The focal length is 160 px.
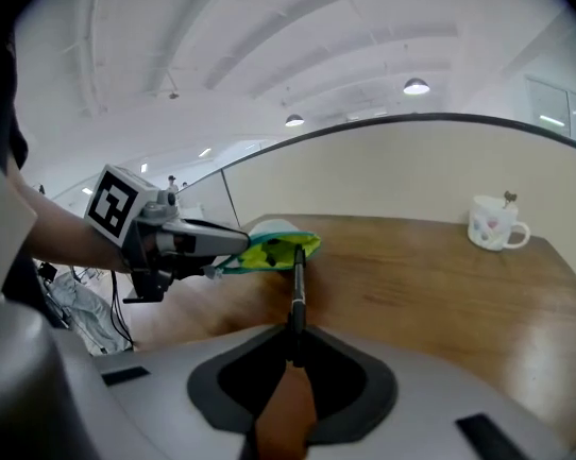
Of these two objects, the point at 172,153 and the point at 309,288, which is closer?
the point at 309,288

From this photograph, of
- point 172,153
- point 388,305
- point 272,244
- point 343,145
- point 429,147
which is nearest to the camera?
point 388,305

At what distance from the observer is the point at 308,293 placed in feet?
0.74

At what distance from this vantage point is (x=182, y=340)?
0.596ft

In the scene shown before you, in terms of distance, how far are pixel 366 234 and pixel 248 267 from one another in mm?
281

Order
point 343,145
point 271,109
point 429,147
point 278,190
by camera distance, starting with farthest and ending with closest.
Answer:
point 271,109
point 278,190
point 343,145
point 429,147

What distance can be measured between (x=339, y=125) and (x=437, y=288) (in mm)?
465

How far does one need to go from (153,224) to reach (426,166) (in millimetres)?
530

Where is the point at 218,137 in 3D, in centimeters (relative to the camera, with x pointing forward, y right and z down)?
(376.1, -181.2, -240.5)

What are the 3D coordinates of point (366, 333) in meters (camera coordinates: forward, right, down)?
(0.145, 0.086, 0.114)

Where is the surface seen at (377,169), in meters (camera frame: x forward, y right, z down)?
(0.388, 0.241, -0.169)

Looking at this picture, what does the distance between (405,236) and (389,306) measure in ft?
0.68

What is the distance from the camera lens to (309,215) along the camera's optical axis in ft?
1.91

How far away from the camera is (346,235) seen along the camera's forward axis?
0.37 m

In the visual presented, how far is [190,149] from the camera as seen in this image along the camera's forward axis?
11.827 feet

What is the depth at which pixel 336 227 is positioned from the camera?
16.76 inches

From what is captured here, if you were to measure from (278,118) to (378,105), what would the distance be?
3138 millimetres

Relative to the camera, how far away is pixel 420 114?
0.27m

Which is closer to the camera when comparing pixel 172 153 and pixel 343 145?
pixel 343 145

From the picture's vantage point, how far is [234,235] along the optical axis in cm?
19.2

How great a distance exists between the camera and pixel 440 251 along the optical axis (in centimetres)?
22.5

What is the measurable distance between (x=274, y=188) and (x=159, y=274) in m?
0.55

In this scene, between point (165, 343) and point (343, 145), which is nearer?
point (165, 343)
